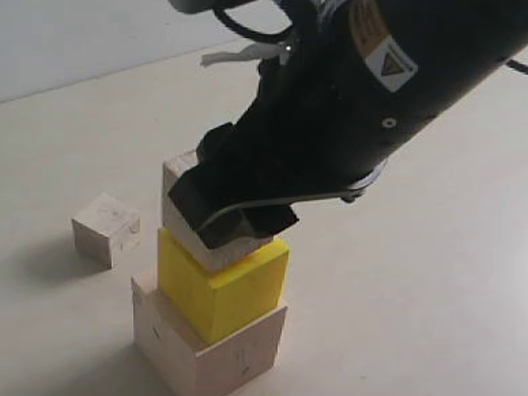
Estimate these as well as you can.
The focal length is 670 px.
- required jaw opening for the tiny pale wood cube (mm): 49
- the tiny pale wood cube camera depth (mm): 549
